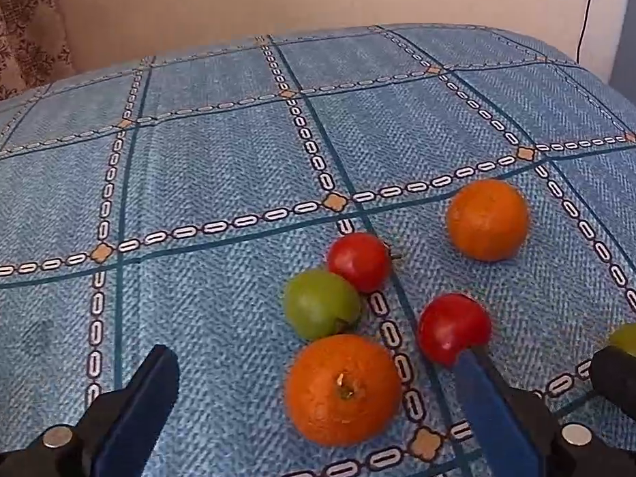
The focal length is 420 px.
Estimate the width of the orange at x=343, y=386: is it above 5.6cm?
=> no
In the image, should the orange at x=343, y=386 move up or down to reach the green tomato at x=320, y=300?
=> up
